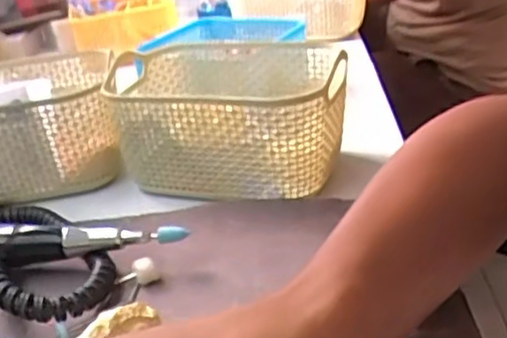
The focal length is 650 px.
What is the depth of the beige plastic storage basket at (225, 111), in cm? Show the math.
Edge pixels: (101, 93), (346, 93)
Actual size ≈ 18.4 cm
Size in pixels = 346 - 101 = 245 px
Distance = focal length · actual size / size in pixels = 650 · 18.4 / 245 = 48.8 cm
